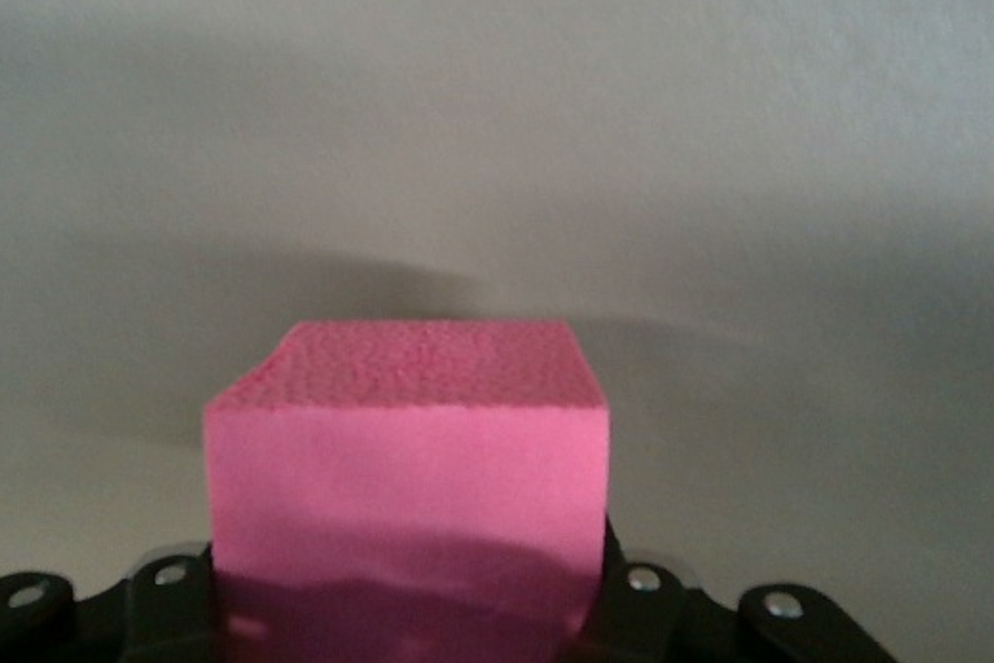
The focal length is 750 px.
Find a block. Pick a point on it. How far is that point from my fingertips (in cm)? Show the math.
Where the fingertips would meet: pixel (426, 530), depth ≈ 16.4 cm
Block: pixel (410, 470), depth ≈ 10.8 cm
Forward = object depth - fingertip depth = 10.8 - 16.4 = -5.6 cm
Right of the fingertips ≈ 0.1 cm
Down from the fingertips ≈ -3.0 cm
Straight-line distance = sqrt(forward^2 + right^2 + down^2) = sqrt((-5.6)^2 + 0.1^2 + (-3.0)^2) = 6.4 cm
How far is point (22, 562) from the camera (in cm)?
23.9
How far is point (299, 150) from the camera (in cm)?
20.1
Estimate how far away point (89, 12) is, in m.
0.193
